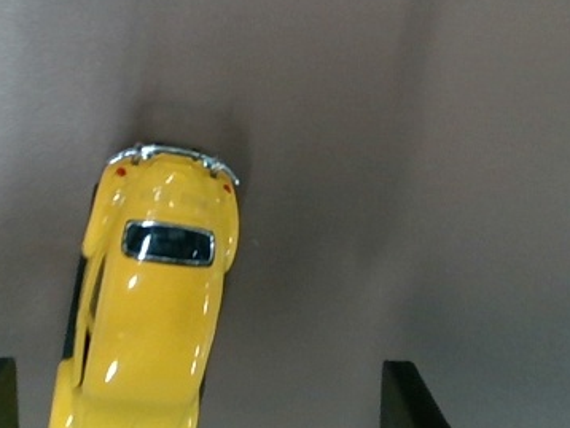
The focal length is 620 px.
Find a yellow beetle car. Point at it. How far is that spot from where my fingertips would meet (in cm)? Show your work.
Where the fingertips would meet: pixel (201, 372), depth ~ 16.4 cm
Yellow beetle car: pixel (163, 228), depth ~ 15.3 cm
Ahead = object depth - fingertip depth = 15.3 - 16.4 = -1.1 cm
Right of the fingertips ~ -0.9 cm
Down from the fingertips ~ -4.0 cm
Straight-line distance = sqrt(ahead**2 + right**2 + down**2) = sqrt((-1.1)**2 + (-0.9)**2 + (-4.0)**2) = 4.2 cm
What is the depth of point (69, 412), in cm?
16.0
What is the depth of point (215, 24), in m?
0.18
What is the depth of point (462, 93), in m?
0.19
